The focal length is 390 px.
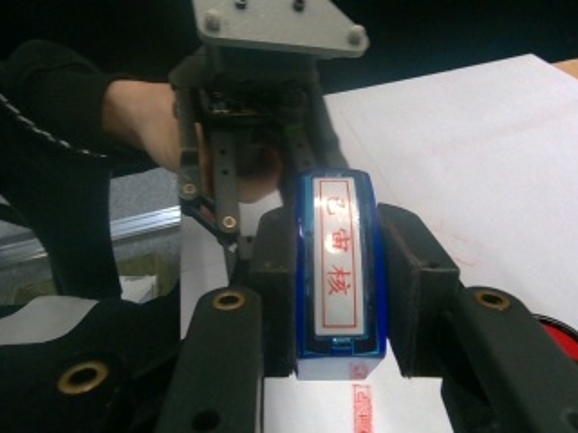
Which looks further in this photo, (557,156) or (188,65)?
(557,156)

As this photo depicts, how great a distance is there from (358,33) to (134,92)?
0.508ft

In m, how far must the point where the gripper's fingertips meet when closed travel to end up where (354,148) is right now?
0.327

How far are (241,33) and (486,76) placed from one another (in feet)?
1.568

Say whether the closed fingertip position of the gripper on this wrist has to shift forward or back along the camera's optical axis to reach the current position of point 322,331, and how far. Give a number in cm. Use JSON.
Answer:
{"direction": "back", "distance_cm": 2.9}

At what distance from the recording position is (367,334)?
83mm

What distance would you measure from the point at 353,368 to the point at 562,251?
0.933ft

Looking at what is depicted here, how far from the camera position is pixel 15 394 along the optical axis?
0.292 metres

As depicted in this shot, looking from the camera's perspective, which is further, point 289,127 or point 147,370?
point 289,127

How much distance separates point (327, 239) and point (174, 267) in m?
1.209

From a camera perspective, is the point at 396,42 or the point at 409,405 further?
the point at 396,42

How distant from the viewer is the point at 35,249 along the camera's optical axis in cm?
143.9

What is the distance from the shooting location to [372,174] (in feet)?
1.278

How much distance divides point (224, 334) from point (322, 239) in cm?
3.5

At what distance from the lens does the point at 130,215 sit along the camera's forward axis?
1.425 m

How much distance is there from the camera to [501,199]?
0.344 m

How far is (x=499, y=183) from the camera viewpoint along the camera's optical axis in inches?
14.09

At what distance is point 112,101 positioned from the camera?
0.247 metres

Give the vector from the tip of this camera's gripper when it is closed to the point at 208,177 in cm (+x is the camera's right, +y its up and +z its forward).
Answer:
(-4.9, 2.4, 7.0)

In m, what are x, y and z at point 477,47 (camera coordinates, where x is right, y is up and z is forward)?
(0.365, 0.327, 0.743)

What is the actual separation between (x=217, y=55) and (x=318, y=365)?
0.384ft

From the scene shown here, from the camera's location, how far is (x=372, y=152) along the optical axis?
41.6cm

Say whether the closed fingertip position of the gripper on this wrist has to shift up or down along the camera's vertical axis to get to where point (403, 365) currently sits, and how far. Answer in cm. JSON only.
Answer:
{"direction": "down", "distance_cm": 2.4}

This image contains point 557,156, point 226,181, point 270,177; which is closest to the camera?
point 226,181

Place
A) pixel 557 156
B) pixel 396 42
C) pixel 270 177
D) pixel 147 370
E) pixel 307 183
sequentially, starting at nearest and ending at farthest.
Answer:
pixel 147 370 → pixel 307 183 → pixel 270 177 → pixel 557 156 → pixel 396 42

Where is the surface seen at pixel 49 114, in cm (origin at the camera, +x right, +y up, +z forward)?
(-16.1, 6.9, 26.8)

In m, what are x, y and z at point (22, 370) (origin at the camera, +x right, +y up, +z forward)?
(-0.208, -0.121, 0.311)
